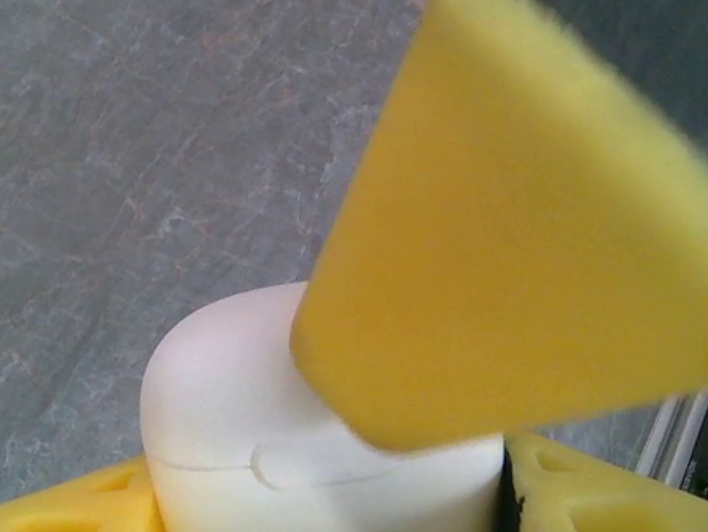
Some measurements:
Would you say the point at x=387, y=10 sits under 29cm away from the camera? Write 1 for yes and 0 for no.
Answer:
0
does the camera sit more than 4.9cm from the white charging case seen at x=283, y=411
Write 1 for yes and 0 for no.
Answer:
1
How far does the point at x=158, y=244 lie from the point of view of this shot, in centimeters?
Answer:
The point at x=158, y=244 sits about 40.4cm away.
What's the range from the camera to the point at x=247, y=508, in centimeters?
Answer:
The camera is 6.9cm from the point at x=247, y=508.
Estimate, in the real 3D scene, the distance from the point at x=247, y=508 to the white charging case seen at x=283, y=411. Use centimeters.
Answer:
Around 1.1cm, point to point.
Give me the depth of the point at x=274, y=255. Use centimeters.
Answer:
Close to 42.4cm.
